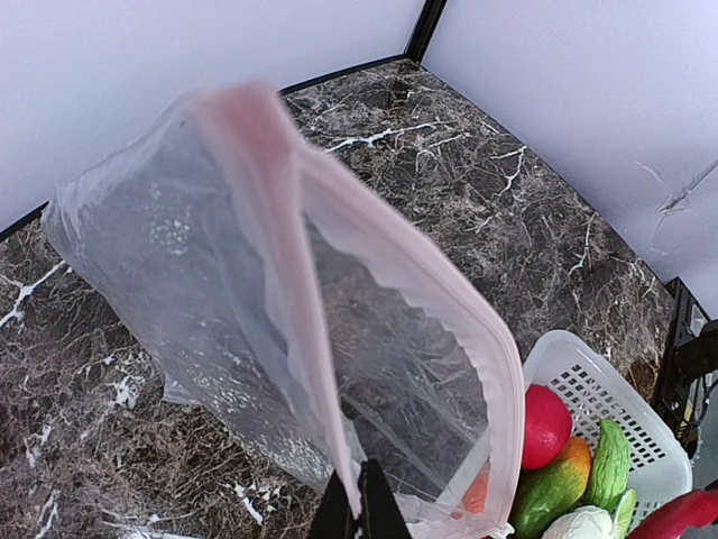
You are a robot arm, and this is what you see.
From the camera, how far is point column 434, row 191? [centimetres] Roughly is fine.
50
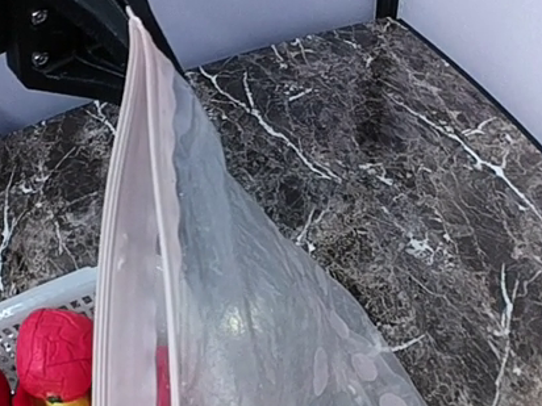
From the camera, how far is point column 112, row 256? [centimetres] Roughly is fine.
11
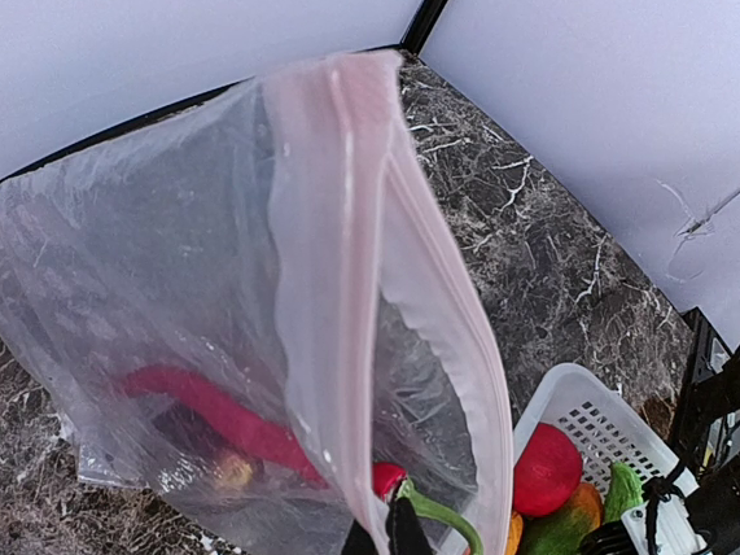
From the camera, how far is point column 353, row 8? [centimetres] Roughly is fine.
58
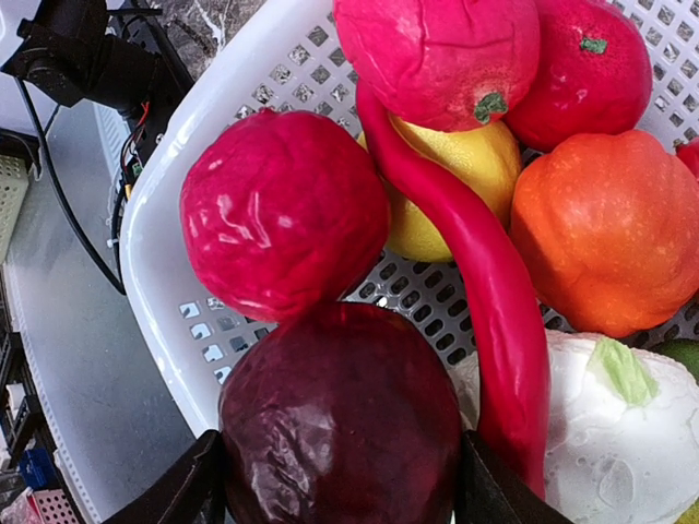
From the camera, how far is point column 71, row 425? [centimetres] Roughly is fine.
36
